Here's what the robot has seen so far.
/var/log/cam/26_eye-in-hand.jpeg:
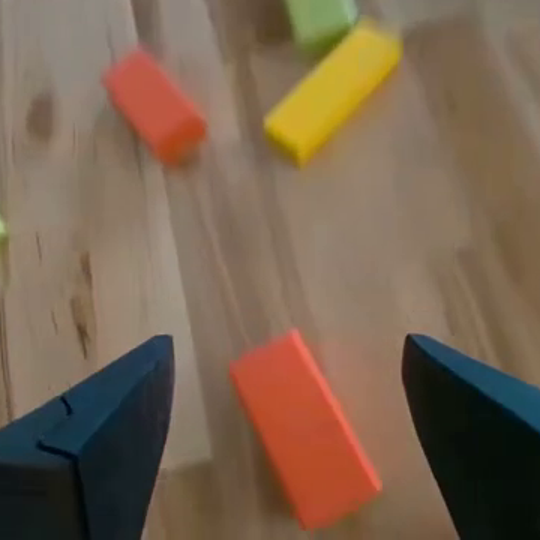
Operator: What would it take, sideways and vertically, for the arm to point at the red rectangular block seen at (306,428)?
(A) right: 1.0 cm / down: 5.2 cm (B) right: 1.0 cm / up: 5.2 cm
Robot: (A) right: 1.0 cm / down: 5.2 cm
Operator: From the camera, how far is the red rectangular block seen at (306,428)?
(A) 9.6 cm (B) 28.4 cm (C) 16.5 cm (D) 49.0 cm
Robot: (C) 16.5 cm
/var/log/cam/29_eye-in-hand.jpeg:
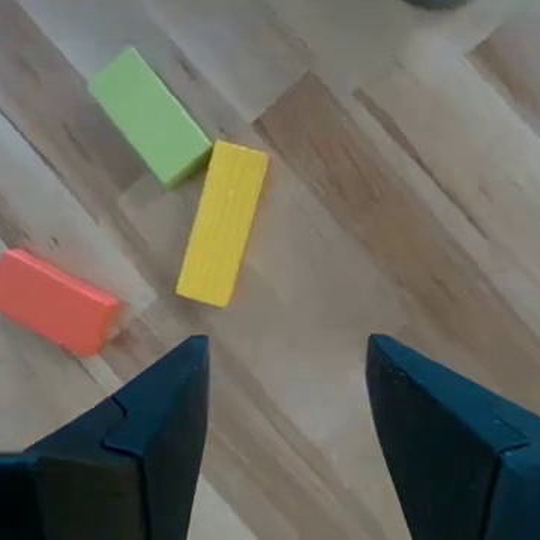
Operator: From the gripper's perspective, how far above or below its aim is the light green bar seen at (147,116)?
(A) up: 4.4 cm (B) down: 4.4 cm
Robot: (A) up: 4.4 cm
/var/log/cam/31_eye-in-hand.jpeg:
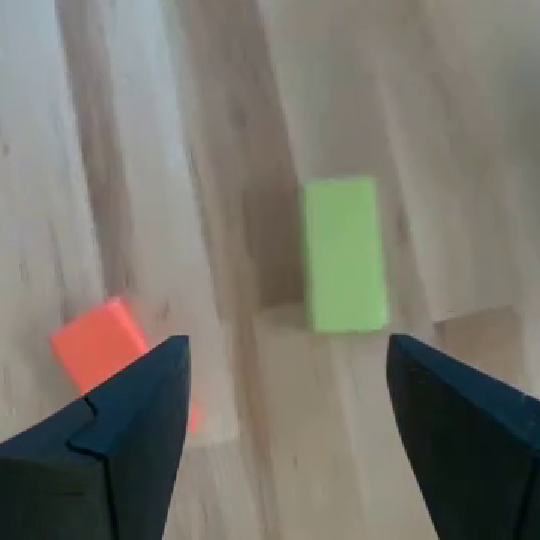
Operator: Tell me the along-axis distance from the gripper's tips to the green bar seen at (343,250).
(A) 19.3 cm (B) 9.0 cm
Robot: (B) 9.0 cm
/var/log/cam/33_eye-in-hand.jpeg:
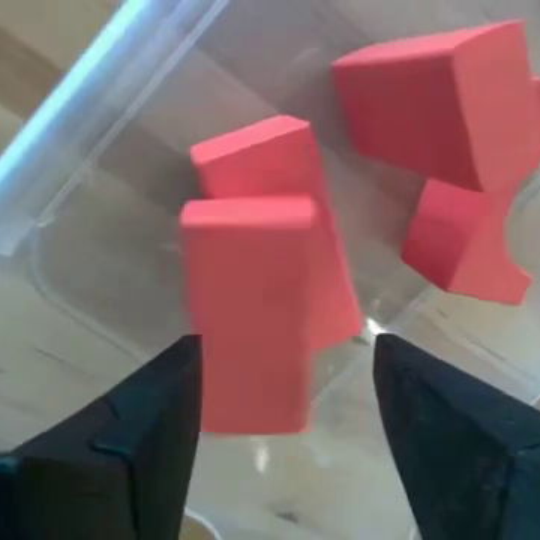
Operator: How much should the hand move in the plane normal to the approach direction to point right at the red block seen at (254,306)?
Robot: left: 0.9 cm / up: 0.8 cm
